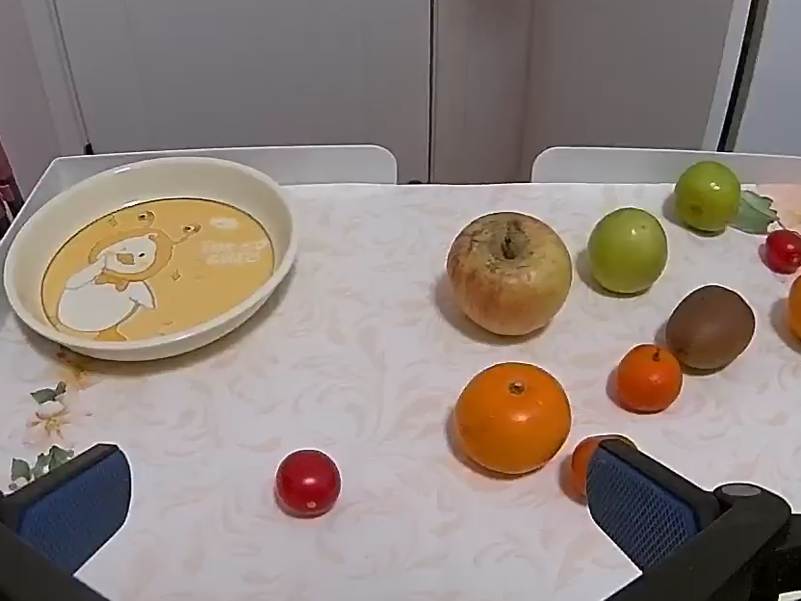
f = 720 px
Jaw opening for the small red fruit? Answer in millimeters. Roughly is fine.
About 31 mm
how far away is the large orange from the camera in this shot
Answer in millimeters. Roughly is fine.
About 333 mm
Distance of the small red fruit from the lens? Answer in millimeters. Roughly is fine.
About 334 mm
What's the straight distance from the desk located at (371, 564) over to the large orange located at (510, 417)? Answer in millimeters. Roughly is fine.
About 96 mm
